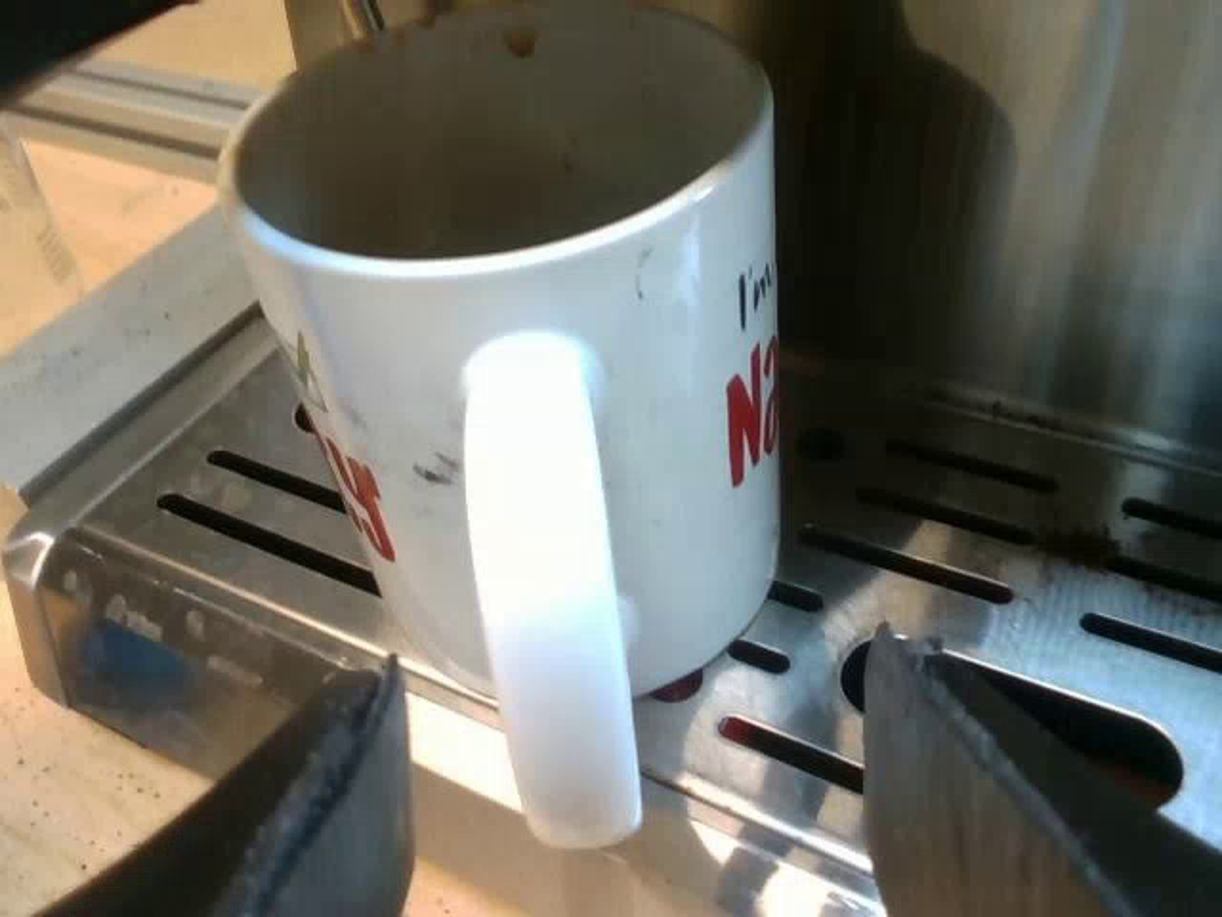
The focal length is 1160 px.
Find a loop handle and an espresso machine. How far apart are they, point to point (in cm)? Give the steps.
Loop handle: pixel (554, 593), depth ≈ 13.9 cm
Espresso machine: pixel (1070, 191), depth ≈ 22.1 cm
Gap across the image ≈ 11.4 cm
Depth gap = 22.1 - 13.9 = 8.2 cm
Distance = √(gap across the image² + depth gap²) = √(11.4² + 8.2²) = 14.0 cm
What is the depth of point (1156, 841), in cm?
7.8
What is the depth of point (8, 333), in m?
0.366
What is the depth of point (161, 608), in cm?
24.6
